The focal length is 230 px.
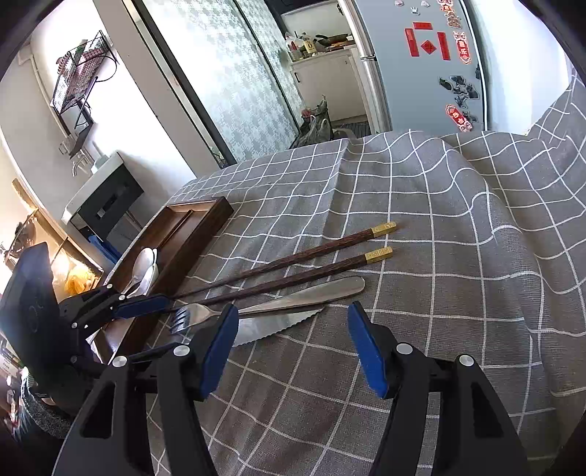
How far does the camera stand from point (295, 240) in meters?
0.216

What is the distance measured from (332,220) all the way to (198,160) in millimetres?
728

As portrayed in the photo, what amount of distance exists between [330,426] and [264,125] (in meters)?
1.431

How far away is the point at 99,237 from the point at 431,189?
1.107 metres

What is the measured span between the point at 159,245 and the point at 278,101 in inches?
59.58

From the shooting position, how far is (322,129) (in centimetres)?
151.4

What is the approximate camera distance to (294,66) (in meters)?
1.497

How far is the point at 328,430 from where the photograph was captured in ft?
0.324

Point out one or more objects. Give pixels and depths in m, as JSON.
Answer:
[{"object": "wooden tray", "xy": [205, 227], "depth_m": 0.270}, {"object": "steel fork", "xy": [293, 298], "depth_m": 0.171}, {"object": "serrated knife", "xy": [271, 326], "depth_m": 0.162}, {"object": "tablecloth", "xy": [440, 293], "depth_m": 0.128}]

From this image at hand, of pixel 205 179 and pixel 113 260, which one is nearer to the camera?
pixel 205 179

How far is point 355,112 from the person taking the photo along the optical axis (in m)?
1.707

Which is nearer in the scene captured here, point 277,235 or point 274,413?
point 274,413

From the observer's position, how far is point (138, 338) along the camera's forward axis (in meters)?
0.193

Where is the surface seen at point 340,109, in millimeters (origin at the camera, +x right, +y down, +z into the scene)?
(431, -1233, 1712)

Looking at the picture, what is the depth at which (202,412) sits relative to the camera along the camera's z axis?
129 mm

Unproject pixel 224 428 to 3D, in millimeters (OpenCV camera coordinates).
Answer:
(-48, 129, 116)

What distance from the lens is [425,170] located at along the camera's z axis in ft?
0.667

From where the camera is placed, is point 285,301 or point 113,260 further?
point 113,260
